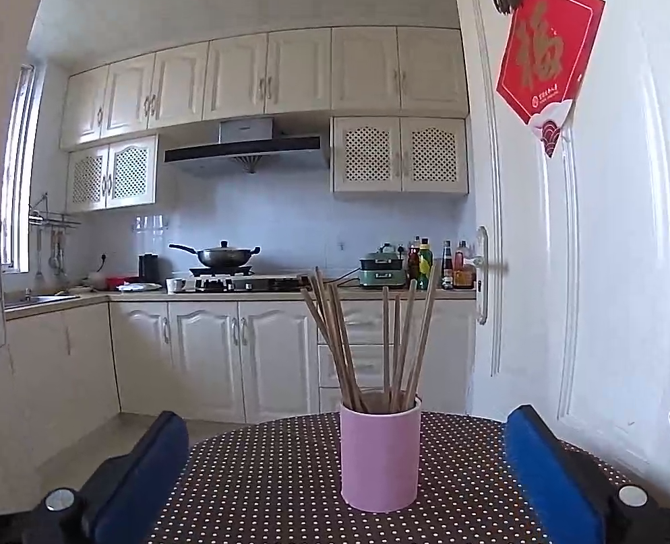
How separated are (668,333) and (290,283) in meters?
1.732

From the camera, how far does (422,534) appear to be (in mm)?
285

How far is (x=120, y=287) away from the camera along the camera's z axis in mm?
2066

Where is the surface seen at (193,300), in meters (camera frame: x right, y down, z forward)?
(-0.642, 0.123, 1.811)

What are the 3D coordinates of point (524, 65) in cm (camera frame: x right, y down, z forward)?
(36.7, -41.5, 68.8)

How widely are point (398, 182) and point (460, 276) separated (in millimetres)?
538

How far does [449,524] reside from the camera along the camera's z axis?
0.295 metres

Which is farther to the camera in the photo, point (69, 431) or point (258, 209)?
point (258, 209)

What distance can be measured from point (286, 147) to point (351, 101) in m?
0.388

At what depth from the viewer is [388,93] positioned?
1868 mm

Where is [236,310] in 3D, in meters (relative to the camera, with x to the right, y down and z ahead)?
(-0.433, 0.167, 1.794)

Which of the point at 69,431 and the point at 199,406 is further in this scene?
the point at 199,406

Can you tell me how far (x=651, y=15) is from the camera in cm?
32.3

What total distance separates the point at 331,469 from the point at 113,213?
239.1 centimetres

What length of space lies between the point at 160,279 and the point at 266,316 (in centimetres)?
87.1

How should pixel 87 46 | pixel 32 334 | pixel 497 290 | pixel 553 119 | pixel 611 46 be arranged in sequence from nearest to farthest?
1. pixel 611 46
2. pixel 553 119
3. pixel 497 290
4. pixel 32 334
5. pixel 87 46

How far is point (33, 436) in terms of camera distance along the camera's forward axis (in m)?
1.215

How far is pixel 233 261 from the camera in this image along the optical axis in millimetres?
2023

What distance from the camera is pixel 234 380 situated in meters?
1.803

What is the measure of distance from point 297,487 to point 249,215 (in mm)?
1987

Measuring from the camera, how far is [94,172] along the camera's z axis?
207.6 cm

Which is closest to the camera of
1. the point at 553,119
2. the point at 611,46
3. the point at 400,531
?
the point at 400,531

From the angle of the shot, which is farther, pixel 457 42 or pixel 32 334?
pixel 457 42
